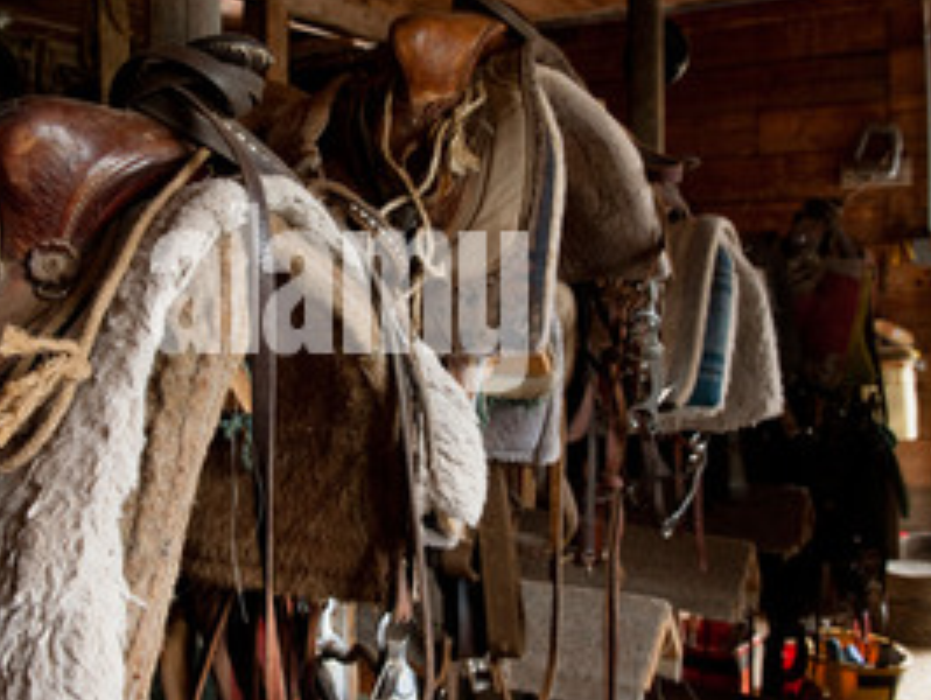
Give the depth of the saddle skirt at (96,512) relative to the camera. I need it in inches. Around 46.5 in.
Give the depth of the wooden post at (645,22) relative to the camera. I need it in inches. Around 137.1 in.
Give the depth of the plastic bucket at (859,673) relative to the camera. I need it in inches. Around 151.4 in.
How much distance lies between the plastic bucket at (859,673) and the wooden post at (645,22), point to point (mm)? About 2244 mm.
